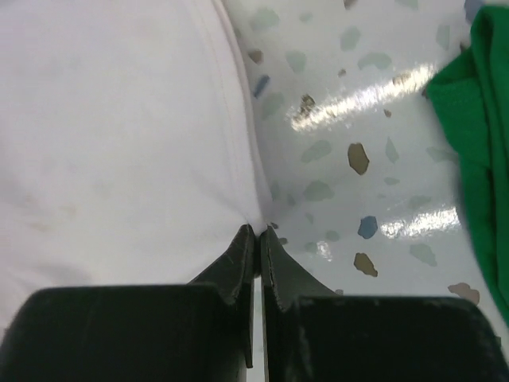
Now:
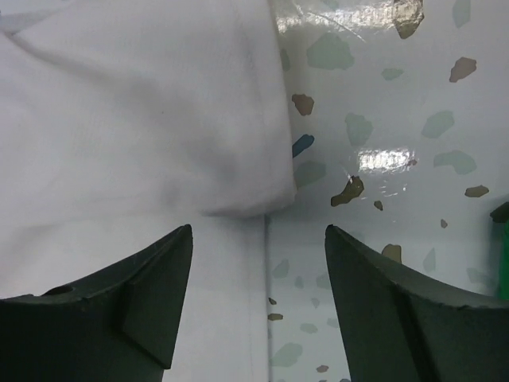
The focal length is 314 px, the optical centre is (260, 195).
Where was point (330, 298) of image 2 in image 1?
[320, 210]
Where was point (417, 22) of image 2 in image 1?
out of view
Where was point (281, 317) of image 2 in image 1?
[285, 240]
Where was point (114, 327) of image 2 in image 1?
on the gripper
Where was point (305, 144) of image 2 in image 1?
[264, 83]
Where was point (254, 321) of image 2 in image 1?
hidden
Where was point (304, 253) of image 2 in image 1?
[287, 171]
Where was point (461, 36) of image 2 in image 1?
out of view
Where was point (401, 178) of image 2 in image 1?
[339, 86]
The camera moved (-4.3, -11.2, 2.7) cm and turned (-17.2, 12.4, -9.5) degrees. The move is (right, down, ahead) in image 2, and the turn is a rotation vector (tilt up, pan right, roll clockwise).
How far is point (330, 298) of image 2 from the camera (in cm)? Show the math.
Same point in image 1: (320, 210)
Lens distortion: small
Corrected for the turn = (320, 210) rotated by (17.2, -12.4, 9.5) degrees = (256, 119)
Parallax in y = 119 − 298 = -179 px
Pixels from centre = 119 − 195 = -76 px
Depth = (focal length × move down − pixels from centre × move ahead) / parallax = (314 × (-11.2) − (-76) × 2.7) / (-179) = (-3516.8 − (-205.2)) / (-179) = -3311.6 / (-179) = 18.5 cm
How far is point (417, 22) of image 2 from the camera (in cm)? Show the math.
Same point in image 1: out of view, so can't triangulate
Depth ≈ 12.4 cm
